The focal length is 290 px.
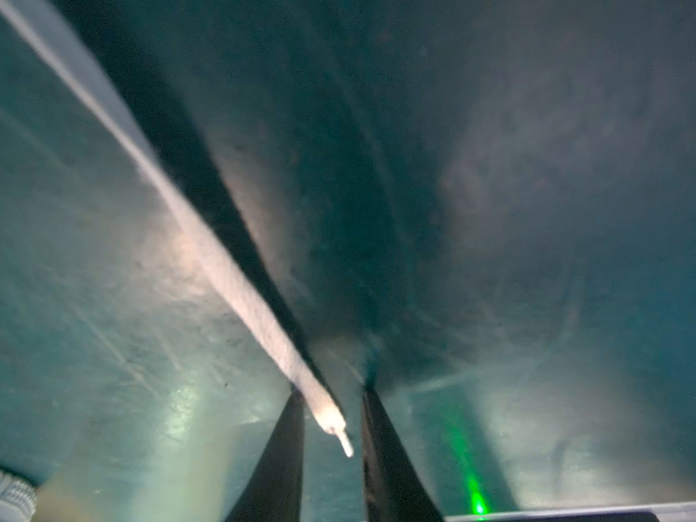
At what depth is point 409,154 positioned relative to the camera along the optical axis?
0.156 feet

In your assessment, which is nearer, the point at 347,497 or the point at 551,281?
the point at 551,281

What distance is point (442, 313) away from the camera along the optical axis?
0.074 metres

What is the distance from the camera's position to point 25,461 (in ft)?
0.412

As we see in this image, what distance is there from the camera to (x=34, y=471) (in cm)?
13.3

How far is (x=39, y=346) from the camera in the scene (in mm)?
75

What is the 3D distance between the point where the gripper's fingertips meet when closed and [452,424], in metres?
0.050

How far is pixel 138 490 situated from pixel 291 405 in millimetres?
137

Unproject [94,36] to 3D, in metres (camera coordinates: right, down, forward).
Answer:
(-0.033, -0.028, 0.034)

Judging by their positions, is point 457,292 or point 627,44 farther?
point 457,292

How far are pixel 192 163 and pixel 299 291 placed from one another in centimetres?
3.3

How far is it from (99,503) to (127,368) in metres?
0.155

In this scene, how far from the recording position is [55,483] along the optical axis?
0.144 m

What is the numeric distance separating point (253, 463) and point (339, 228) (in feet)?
0.415

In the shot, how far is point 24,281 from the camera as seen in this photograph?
2.37 inches

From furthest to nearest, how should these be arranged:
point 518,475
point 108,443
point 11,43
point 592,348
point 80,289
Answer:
point 518,475 → point 108,443 → point 592,348 → point 80,289 → point 11,43

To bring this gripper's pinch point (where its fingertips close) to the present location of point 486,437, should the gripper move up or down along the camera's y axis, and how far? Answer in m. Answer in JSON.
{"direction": "down", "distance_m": 0.020}

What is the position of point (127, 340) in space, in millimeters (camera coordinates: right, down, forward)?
(-59, 20, 75)

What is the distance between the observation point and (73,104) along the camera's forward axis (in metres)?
0.039

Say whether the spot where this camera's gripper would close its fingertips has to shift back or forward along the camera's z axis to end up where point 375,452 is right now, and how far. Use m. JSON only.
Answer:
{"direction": "back", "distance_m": 0.024}

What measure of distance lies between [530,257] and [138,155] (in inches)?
2.99

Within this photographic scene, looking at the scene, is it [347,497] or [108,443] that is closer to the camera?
[108,443]

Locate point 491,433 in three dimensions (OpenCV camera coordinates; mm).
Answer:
(54, 60, 121)

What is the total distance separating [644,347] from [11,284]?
15.8cm

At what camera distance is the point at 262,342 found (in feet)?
0.255

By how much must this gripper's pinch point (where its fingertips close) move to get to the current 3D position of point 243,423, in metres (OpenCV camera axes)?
(-0.030, 0.011, 0.010)

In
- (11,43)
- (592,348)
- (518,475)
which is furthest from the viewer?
(518,475)
